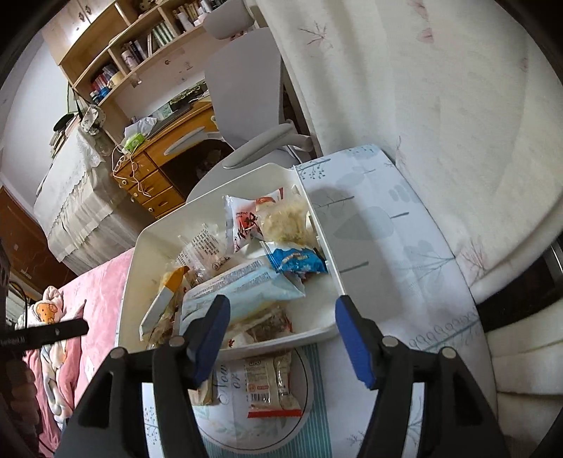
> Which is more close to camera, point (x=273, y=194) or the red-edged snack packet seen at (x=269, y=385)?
That's the red-edged snack packet seen at (x=269, y=385).
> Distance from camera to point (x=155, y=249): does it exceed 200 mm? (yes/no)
Yes
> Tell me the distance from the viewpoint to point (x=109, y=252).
About 140.1 cm.
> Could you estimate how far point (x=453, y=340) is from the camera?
16.8 cm from the camera.
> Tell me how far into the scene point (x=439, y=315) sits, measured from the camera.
19.2 cm.
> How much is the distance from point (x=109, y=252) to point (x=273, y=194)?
Best guess: 180.2 cm.
